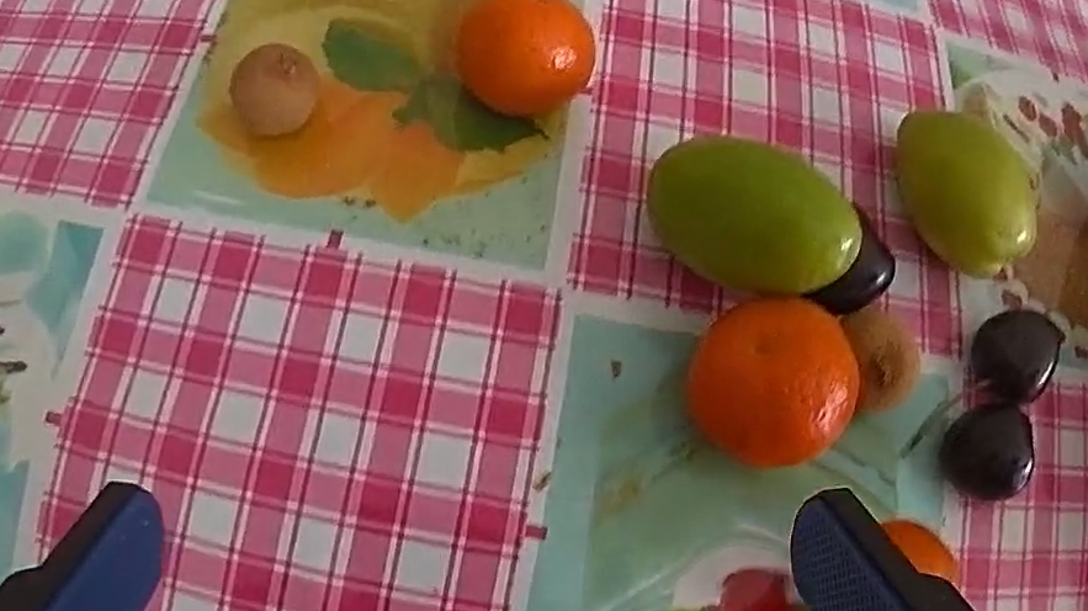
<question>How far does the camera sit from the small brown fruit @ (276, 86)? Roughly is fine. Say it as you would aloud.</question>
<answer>Nineteen centimetres</answer>
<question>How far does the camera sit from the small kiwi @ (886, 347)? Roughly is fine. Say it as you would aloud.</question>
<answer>Sixteen centimetres</answer>
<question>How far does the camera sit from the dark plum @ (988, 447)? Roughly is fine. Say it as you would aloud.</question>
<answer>Sixteen centimetres</answer>
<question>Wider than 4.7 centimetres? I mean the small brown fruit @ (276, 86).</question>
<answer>Nope</answer>
